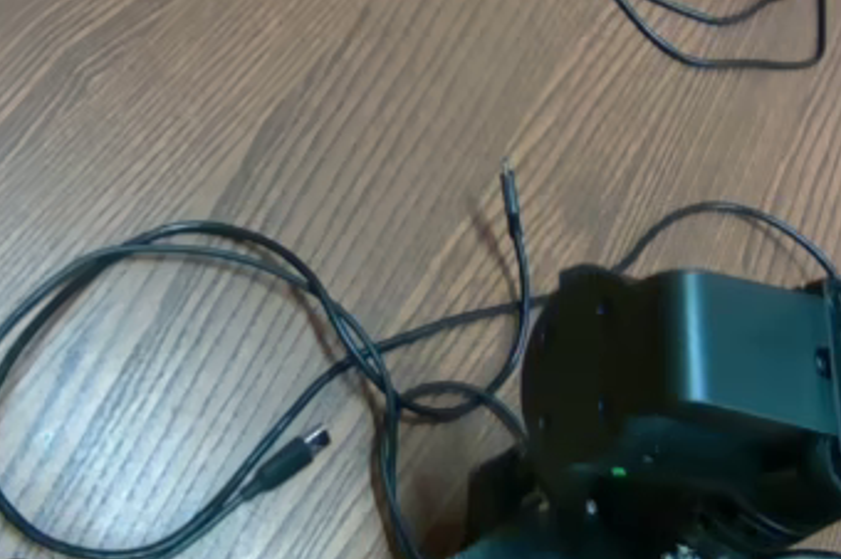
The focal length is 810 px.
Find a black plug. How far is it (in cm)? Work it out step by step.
Location: (293, 458)
Opposite edges: (246, 492), (325, 433)
Span in pixels = √((325 - 246)² + (492 - 433)²) = 99 px
Real span ≈ 4.7 cm
Distance = focal length · real span / span in pixels = 810 · 4.7 / 99 = 38.5 cm
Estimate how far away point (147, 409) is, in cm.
37.6
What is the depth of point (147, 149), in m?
0.416
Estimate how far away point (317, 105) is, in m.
0.455
